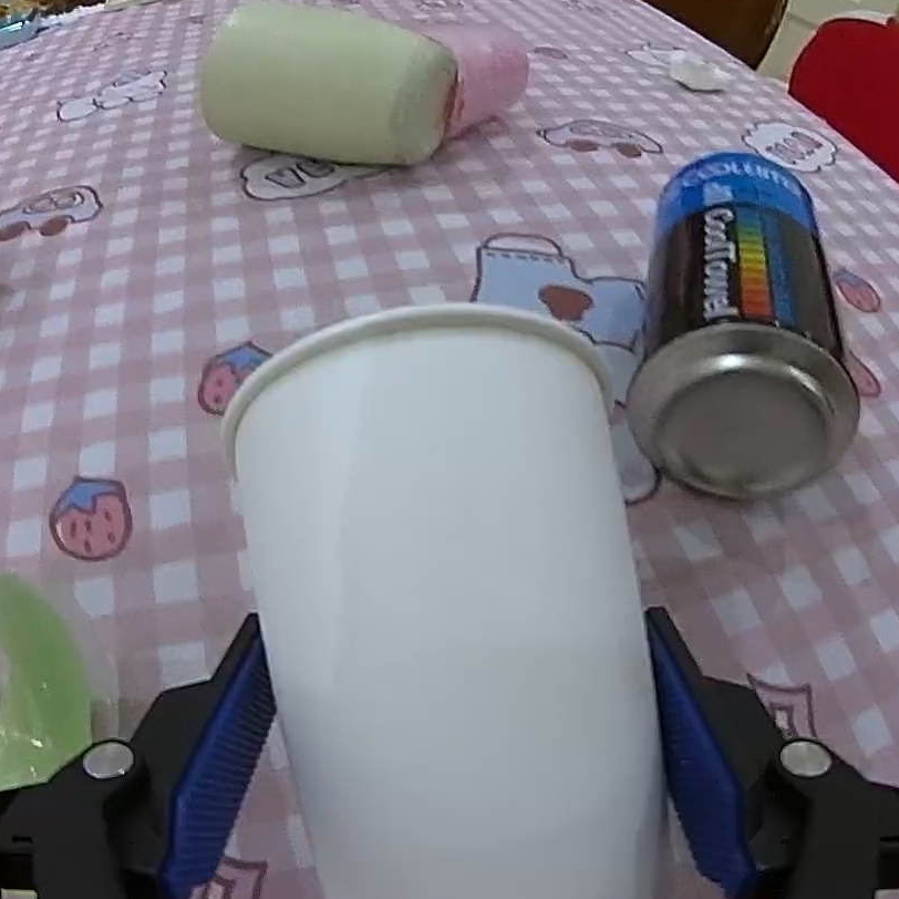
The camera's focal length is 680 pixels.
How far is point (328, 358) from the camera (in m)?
0.098
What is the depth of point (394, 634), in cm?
8.7
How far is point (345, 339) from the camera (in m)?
0.097
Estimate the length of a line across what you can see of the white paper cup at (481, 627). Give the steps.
Actual span ≈ 5.7 cm
Opposite edges: (270, 667), (639, 598)
Apparent span = √((639 - 270)² + (667 - 598)²) = 375 px
